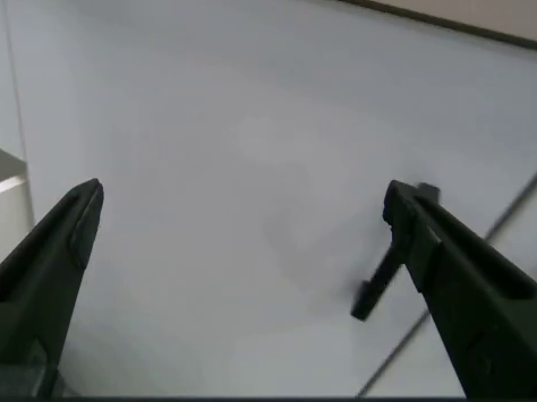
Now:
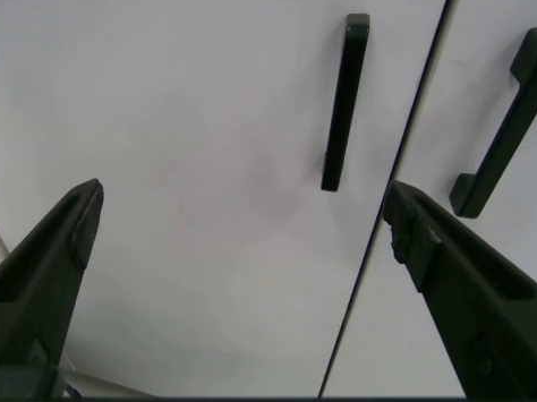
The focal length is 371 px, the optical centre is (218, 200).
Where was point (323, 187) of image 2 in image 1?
[352, 313]
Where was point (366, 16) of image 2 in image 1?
[438, 190]
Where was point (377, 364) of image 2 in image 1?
out of view
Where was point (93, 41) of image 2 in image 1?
[186, 120]
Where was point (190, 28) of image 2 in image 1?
[277, 142]
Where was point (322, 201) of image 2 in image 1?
[347, 321]
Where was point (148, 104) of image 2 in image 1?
[216, 186]
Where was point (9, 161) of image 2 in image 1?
[71, 183]
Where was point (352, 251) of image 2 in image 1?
[361, 375]
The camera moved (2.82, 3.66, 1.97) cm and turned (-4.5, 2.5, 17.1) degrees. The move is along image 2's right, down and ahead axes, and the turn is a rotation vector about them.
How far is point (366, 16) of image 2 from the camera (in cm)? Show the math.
In image 1: (438, 190)
Lens distortion: small
With the camera's turn undone = (438, 190) rotated by (4.5, -2.5, -17.1) degrees = (403, 100)
Disparity in y = 100 - 16 = 84 px
Pixels from centre = 100 - 200 = -100 px
Depth = (focal length · move down - pixels from centre · move ahead) / disparity = (371 · 3.66 - (-100) · 1.97) / 84 = (1357.86 - (-197)) / 84 = 1554.86 / 84 = 18.5 cm
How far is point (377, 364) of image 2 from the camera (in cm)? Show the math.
In image 1: out of view, so can't triangulate
Depth by eye ≈ 33.2 cm
